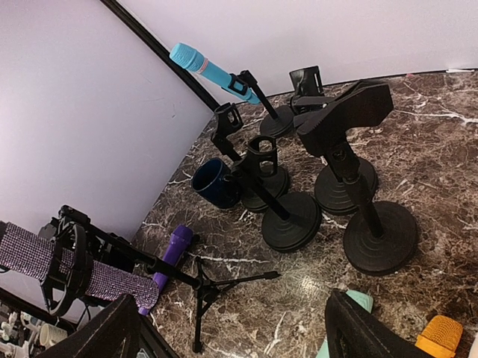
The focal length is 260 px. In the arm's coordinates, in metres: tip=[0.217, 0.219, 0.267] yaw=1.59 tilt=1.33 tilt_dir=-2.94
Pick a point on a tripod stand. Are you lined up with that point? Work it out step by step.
Tripod stand: pixel (208, 290)
Spot straight below the gripper: (361, 348)
Offset right in the image ≈ -0.217 m
Offset up in the image ≈ 0.134 m
Image right, in the arm's axes = (cos(yaw), sin(yaw)) = (cos(1.59), sin(1.59)) = (-0.019, 1.000)
Image up, in the arm's axes = (-sin(yaw), cos(yaw)) = (-1.000, -0.019)
Move = offset right × image right + offset up × image up = -0.217 × (-0.019, 1.000) + 0.134 × (-1.000, -0.019) = (-0.130, -0.220) m
Target = tip + move = (0.217, 0.219) + (-0.130, -0.220) = (0.087, -0.001) m
Length of the move = √((-0.130)² + (-0.220)²) = 0.256 m
Lined up (within 0.02 m)? 0.256 ≥ 0.02, so no
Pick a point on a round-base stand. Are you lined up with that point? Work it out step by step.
Round-base stand: pixel (376, 256)
Spot straight below the gripper: (361, 348)
Offset right in the image ≈ 0.049 m
Offset up in the image ≈ 0.107 m
Image right, in the arm's axes = (cos(yaw), sin(yaw)) = (cos(1.59), sin(1.59)) = (-0.019, 1.000)
Image up, in the arm's axes = (-sin(yaw), cos(yaw)) = (-1.000, -0.019)
Move = offset right × image right + offset up × image up = 0.049 × (-0.019, 1.000) + 0.107 × (-1.000, -0.019) = (-0.108, 0.047) m
Target = tip + move = (0.217, 0.219) + (-0.108, 0.047) = (0.109, 0.266) m
Length of the move = √((-0.108)² + 0.047²) = 0.118 m
Lined up (within 0.02 m)? 0.118 ≥ 0.02, so no
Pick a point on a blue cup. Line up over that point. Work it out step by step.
Blue cup: pixel (228, 190)
Spot straight below the gripper: (361, 348)
Offset right in the image ≈ -0.173 m
Offset up in the image ≈ 0.342 m
Image right, in the arm's axes = (cos(yaw), sin(yaw)) = (cos(1.59), sin(1.59)) = (-0.019, 1.000)
Image up, in the arm's axes = (-sin(yaw), cos(yaw)) = (-1.000, -0.019)
Move = offset right × image right + offset up × image up = -0.173 × (-0.019, 1.000) + 0.342 × (-1.000, -0.019) = (-0.339, -0.179) m
Target = tip + move = (0.217, 0.219) + (-0.339, -0.179) = (-0.122, 0.040) m
Length of the move = √((-0.339)² + (-0.179)²) = 0.383 m
Lined up before moving (within 0.02 m)? 0.383 ≥ 0.02, so no
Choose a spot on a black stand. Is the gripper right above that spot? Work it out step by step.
Black stand: pixel (276, 184)
Spot straight below the gripper: (361, 348)
Offset right in the image ≈ -0.075 m
Offset up in the image ≈ 0.320 m
Image right, in the arm's axes = (cos(yaw), sin(yaw)) = (cos(1.59), sin(1.59)) = (-0.019, 1.000)
Image up, in the arm's axes = (-sin(yaw), cos(yaw)) = (-1.000, -0.019)
Move = offset right × image right + offset up × image up = -0.075 × (-0.019, 1.000) + 0.320 × (-1.000, -0.019) = (-0.319, -0.081) m
Target = tip + move = (0.217, 0.219) + (-0.319, -0.081) = (-0.102, 0.138) m
Length of the move = √((-0.319)² + (-0.081)²) = 0.329 m
Lined up (within 0.02 m)? 0.329 ≥ 0.02, so no
